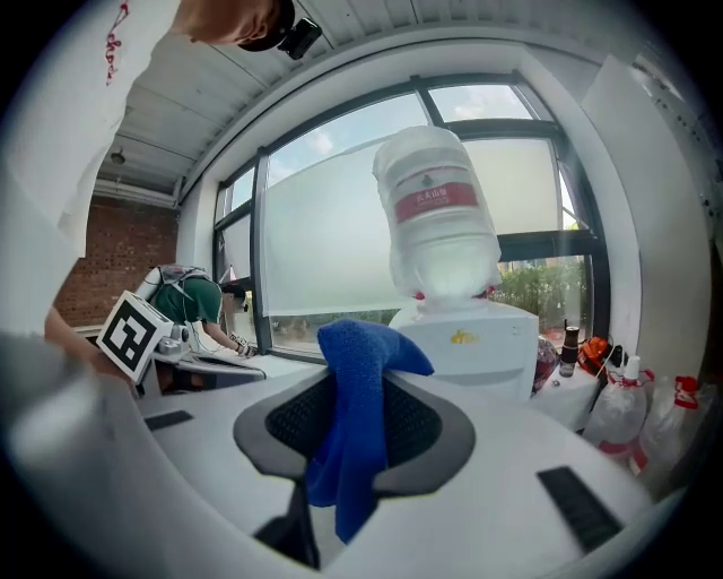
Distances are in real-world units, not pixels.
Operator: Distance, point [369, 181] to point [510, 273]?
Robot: Roughly 1.096m.
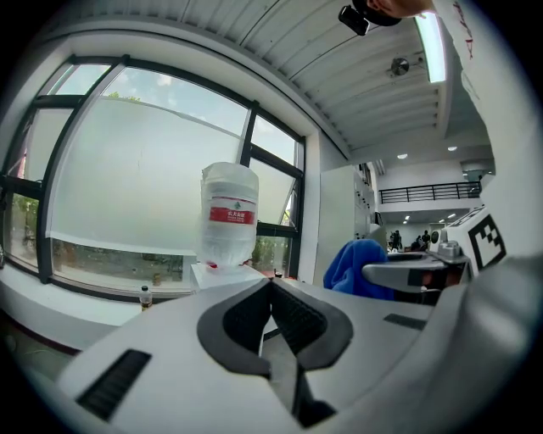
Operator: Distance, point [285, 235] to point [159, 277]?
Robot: Roughly 1.359m.
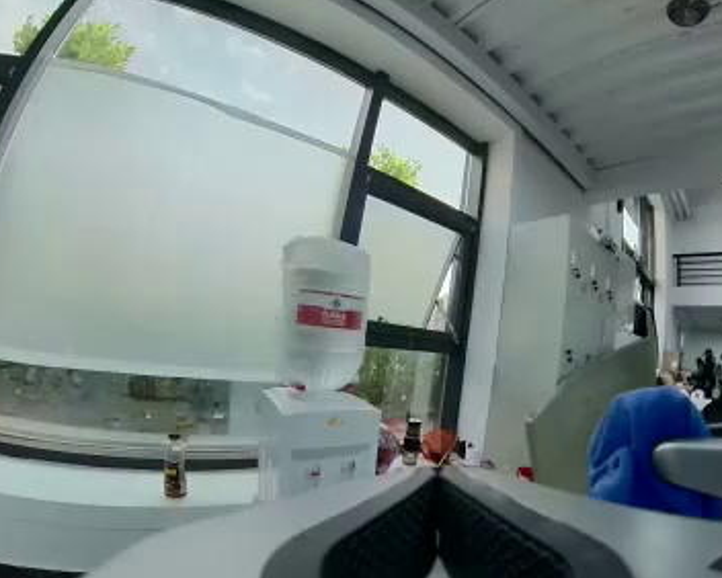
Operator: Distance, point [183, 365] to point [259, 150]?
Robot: Roughly 1.035m.
